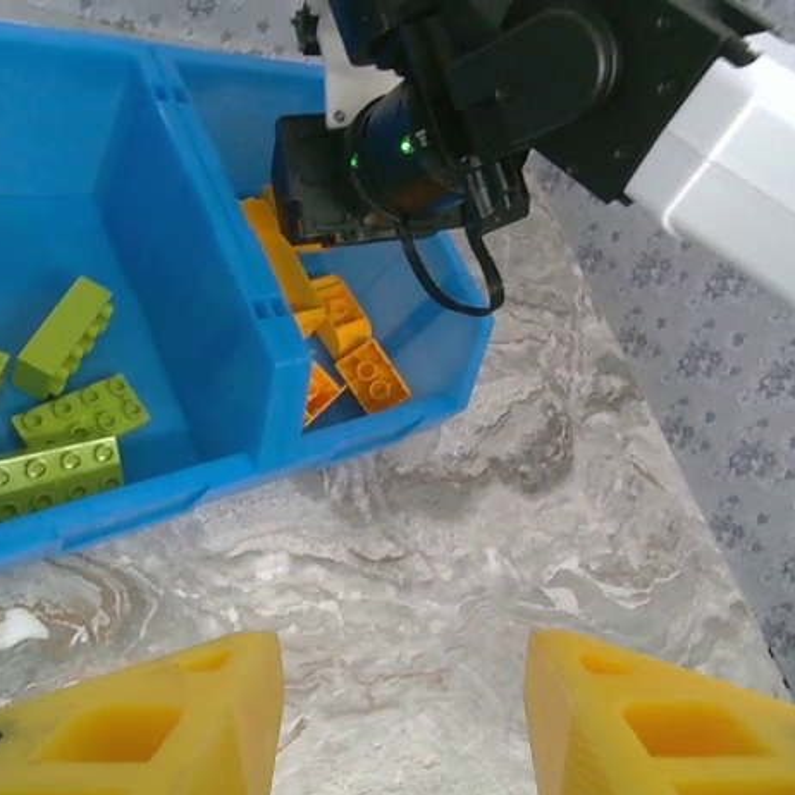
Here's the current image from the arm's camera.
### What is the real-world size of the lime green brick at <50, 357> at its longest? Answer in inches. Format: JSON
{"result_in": 2.7}

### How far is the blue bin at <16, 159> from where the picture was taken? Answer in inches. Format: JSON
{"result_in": 15.1}

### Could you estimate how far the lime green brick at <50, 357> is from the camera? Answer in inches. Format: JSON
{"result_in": 13.5}

